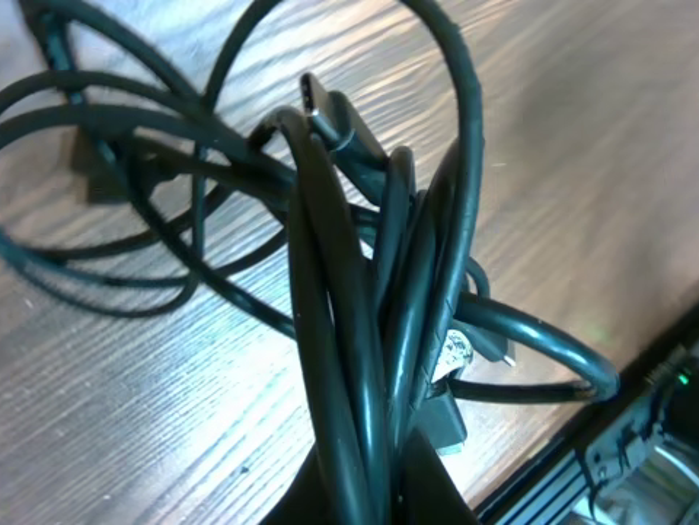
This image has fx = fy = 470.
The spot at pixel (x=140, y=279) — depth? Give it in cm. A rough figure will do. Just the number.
21

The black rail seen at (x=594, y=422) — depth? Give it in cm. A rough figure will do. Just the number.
35

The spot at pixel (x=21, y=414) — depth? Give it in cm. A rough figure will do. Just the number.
21

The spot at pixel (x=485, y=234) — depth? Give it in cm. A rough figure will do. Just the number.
27

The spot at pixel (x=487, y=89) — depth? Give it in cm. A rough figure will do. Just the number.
24

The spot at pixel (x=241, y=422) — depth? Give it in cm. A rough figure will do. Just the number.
25

